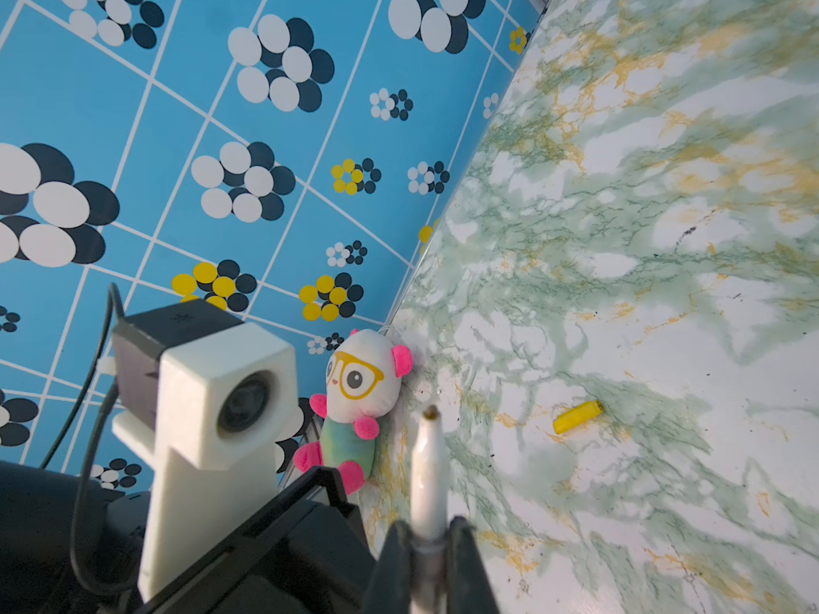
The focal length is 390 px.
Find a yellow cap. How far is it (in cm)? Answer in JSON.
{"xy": [576, 418], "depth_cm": 31.0}
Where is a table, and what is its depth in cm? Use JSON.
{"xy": [738, 524], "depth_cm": 22.7}
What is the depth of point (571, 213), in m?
0.383
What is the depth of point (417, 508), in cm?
9.1
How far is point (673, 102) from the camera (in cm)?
33.4
